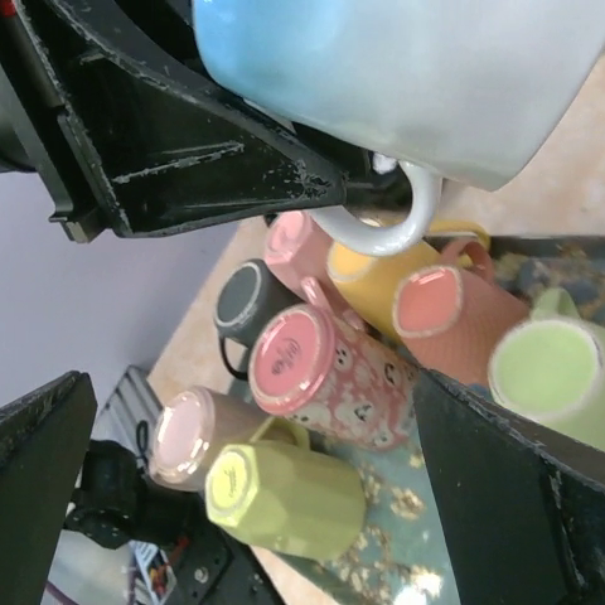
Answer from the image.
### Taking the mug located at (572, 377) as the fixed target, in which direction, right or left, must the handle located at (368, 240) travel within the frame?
right

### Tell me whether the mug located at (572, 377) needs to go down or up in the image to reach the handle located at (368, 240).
up

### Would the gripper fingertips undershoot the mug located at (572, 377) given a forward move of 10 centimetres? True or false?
false

